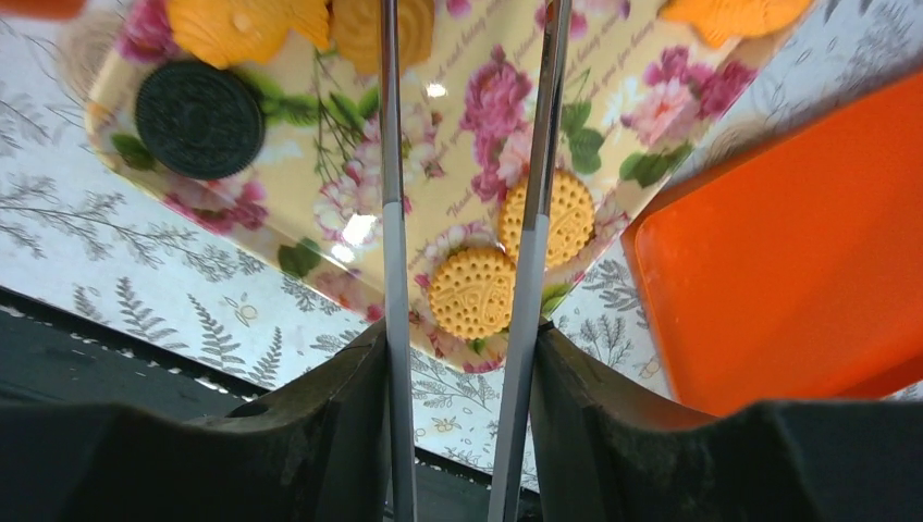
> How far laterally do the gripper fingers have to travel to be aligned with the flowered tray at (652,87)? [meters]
Right 0.088 meters
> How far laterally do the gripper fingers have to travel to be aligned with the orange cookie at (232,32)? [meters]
Left 0.085 meters
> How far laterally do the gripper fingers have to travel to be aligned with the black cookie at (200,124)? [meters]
Left 0.103 meters
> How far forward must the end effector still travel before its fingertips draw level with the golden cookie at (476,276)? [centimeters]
Approx. 6.2 centimeters
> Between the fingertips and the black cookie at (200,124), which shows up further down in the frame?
The fingertips
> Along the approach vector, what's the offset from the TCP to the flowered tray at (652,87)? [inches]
Approx. 4.8 inches
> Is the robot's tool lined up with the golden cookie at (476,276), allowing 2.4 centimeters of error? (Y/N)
N
